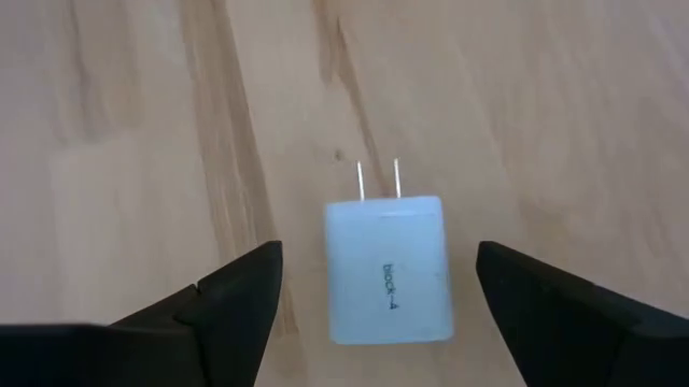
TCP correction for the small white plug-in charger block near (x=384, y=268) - right 0.1 centimetres, down 0.2 centimetres
